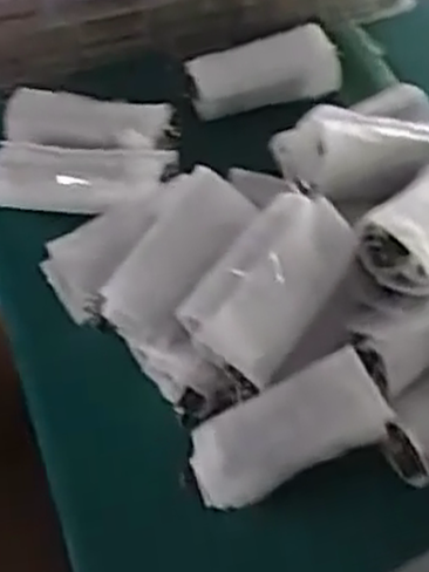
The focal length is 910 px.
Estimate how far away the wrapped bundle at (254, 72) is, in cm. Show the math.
Opposite edges: (192, 100), (338, 55)
Real span ≈ 12.3 cm
Apparent span = √((338 - 192)² + (100 - 55)²) = 153 px
Depth = focal length · real span / apparent span = 910 · 12.3 / 153 = 73.2 cm
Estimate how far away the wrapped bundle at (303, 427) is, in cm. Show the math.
Opposite edges: (195, 478), (378, 386)
Real span ≈ 11.9 cm
Apparent span = √((378 - 195)² + (478 - 386)²) = 205 px
Depth = focal length · real span / apparent span = 910 · 11.9 / 205 = 52.8 cm
